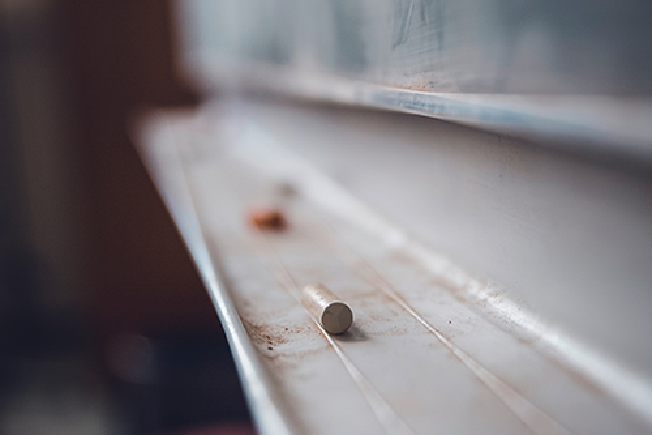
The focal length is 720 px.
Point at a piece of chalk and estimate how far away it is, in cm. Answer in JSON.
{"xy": [326, 308], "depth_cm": 22.0}
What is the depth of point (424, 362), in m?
0.205
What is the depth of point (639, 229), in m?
0.179
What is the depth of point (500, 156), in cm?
22.5
